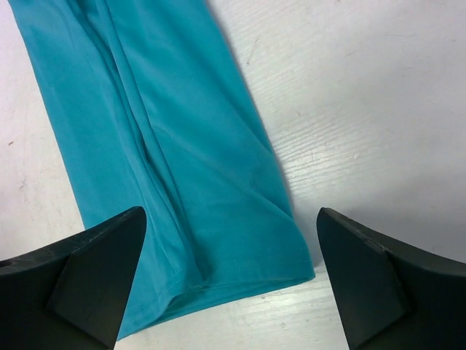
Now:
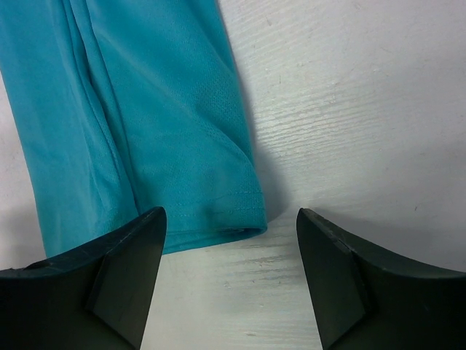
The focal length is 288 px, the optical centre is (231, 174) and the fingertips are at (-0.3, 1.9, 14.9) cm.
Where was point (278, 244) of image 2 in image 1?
[325, 286]
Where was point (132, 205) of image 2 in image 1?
[194, 264]
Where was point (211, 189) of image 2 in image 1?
[261, 246]
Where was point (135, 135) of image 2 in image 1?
[190, 205]
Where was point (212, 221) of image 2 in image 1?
[263, 272]
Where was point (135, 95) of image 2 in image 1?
[189, 173]
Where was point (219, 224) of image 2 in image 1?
[270, 275]
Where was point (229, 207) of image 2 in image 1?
[278, 259]
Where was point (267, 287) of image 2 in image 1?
[320, 325]
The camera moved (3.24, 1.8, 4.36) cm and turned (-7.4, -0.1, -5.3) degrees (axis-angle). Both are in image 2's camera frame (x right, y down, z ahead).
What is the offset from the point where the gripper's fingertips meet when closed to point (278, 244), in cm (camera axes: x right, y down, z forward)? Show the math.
Match in image 1: (325, 286)
Lens distortion: small
Corrected for the turn = (325, 286) rotated by (7.4, 0.1, 5.3) degrees = (313, 253)
Shift in x = 313 - 278 = 35 px
Pixels from centre = 313 - 231 = 82 px
Depth = (focal length × move right - pixels from centre × move ahead) / shift = (288 × 3.24 - 82 × 4.36) / 35 = (933.12 - 357.52) / 35 = 575.6 / 35 = 16.4 cm
Right of the camera = (x - centre x) × depth / focal length = (278 - 231) × 16.4 / 288 = 2.7 cm
Down from the camera = (y - centre y) × depth / focal length = (244 - 174) × 16.4 / 288 = 4.0 cm
From the fingertips = (right, down, depth) - fingertips = (2.7, 4.0, 16.4) - (-0.3, 1.9, 14.9) = (3.0, 2.1, 1.5) cm
Would the fingertips close on that exact spot? no
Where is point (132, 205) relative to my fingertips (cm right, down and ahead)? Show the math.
Match in image 1: (194, 264)
Lens distortion: small
Corrected for the turn = (194, 264) rotated by (7.4, 0.1, 5.3) degrees = (189, 221)
Shift in x = 189 - 132 = 57 px
Pixels from centre = 189 - 231 = -42 px
Depth = (focal length × move right - pixels from centre × move ahead) / shift = (288 × 3.24 - (-42) × 4.36) / 57 = (933.12 - (-183.12)) / 57 = 1116.24 / 57 = 19.6 cm
Right of the camera = (x - centre x) × depth / focal length = (132 - 231) × 19.6 / 288 = -6.7 cm
Down from the camera = (y - centre y) × depth / focal length = (205 - 174) × 19.6 / 288 = 2.1 cm
From the fingertips = (right, down, depth) - fingertips = (-6.7, 2.1, 19.6) - (-0.3, 1.9, 14.9) = (-6.4, 0.2, 4.7) cm
Would the fingertips close on that exact spot? no
